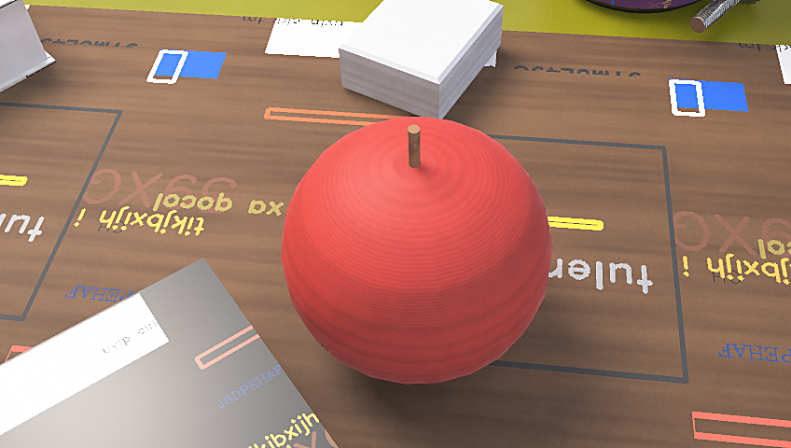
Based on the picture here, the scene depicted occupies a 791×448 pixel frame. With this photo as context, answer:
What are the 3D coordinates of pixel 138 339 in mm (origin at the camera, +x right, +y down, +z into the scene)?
(-57, 26, 194)

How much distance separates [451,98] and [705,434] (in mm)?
125

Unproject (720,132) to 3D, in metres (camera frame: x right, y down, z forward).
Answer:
(0.100, -0.028, 0.267)

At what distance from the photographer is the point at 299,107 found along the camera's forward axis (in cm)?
28.0

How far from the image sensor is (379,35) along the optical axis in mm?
274

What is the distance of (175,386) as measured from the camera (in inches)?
7.33

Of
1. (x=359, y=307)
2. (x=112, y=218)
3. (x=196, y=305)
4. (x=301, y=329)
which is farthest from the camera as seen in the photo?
(x=112, y=218)

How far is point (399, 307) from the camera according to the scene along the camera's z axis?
0.578ft

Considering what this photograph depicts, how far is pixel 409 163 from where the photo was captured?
0.182m

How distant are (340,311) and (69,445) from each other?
6.2 centimetres

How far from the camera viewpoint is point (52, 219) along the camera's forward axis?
253mm

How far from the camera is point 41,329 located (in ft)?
0.751

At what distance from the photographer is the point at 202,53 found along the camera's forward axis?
0.982 feet

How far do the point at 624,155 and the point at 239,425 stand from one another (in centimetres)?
14.5

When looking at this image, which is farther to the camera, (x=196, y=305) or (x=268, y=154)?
(x=268, y=154)

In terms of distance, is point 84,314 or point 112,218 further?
point 112,218
